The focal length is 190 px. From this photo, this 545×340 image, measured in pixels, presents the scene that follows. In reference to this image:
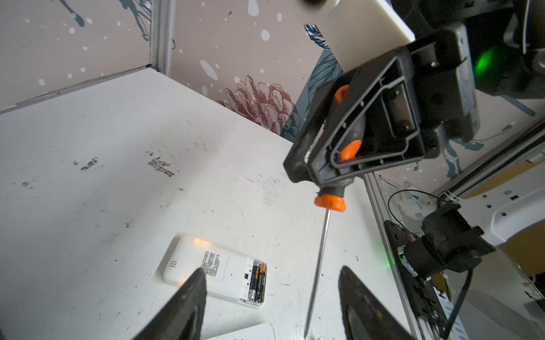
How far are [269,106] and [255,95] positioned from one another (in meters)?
0.052

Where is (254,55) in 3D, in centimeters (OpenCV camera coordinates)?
(-4.7, -29.0, 53.7)

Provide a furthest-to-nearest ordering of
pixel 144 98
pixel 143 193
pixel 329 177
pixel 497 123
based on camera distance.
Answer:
pixel 497 123, pixel 144 98, pixel 143 193, pixel 329 177

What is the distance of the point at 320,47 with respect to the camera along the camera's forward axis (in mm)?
495

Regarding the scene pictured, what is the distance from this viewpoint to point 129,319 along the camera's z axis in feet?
0.633

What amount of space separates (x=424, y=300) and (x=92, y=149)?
2.058 feet

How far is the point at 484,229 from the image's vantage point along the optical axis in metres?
0.298

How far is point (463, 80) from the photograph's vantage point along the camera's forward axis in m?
0.104

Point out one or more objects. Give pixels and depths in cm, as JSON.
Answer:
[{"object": "orange-and-black screwdriver", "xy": [329, 203], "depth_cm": 11.4}]

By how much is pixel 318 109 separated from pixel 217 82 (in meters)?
0.557

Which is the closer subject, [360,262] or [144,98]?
[360,262]

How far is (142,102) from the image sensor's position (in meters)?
0.423

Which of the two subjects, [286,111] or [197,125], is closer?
[197,125]

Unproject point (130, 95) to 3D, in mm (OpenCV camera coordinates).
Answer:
(-312, -146, 422)

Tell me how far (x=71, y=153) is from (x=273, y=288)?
0.348 m

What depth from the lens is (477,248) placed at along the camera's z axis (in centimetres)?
30.2

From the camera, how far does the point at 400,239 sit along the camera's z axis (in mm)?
456

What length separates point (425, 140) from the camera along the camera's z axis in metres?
0.121
